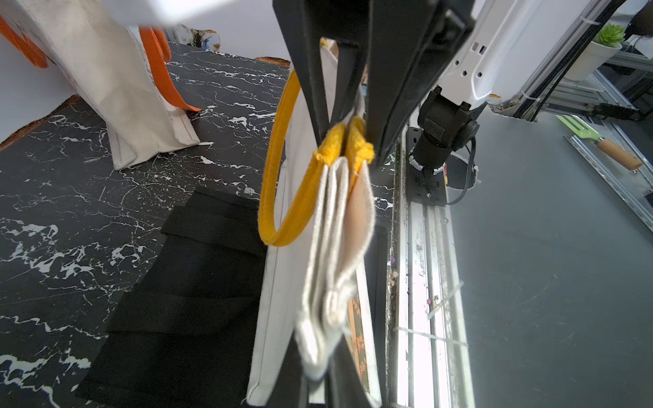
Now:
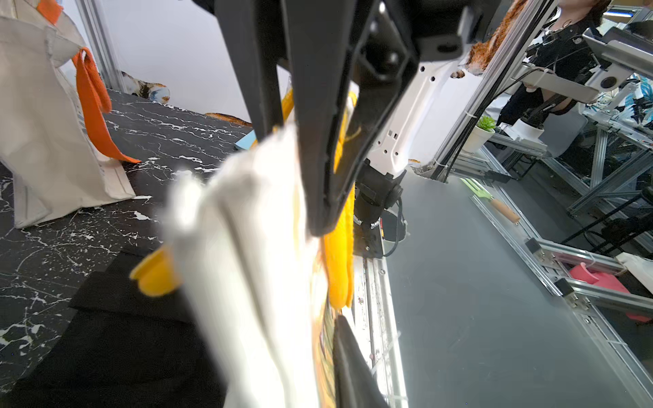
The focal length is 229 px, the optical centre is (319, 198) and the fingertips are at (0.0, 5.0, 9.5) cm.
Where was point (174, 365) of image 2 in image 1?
[244, 287]
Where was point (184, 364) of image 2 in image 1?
[251, 288]
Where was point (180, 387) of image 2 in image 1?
[249, 306]
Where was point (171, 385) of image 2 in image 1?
[242, 303]
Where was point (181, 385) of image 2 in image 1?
[249, 304]
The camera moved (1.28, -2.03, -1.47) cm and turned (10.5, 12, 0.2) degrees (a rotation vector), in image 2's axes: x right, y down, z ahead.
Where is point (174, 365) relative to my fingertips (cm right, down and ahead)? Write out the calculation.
Same point in image 1: (244, 287)
Lens distortion: small, but non-square pixels can throw off triangulation
Depth: about 26.2 cm
Right of the camera: about -16.6 cm
Down from the camera: about 18.0 cm
Offset = (right, down, depth) - fingertips = (-16.6, 18.0, 26.2) - (0.0, 5.0, 9.5) = (-16.6, 13.0, 16.7) cm
Between the fingers? no
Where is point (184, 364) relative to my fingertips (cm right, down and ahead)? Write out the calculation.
Same point in image 1: (251, 288)
Lens distortion: small, but non-square pixels can throw off triangulation
Depth: about 26.6 cm
Right of the camera: about -15.7 cm
Down from the camera: about 18.2 cm
Offset = (right, down, depth) - fingertips = (-15.7, 18.2, 26.6) - (0.0, 5.0, 9.5) = (-15.7, 13.2, 17.1) cm
Between the fingers? no
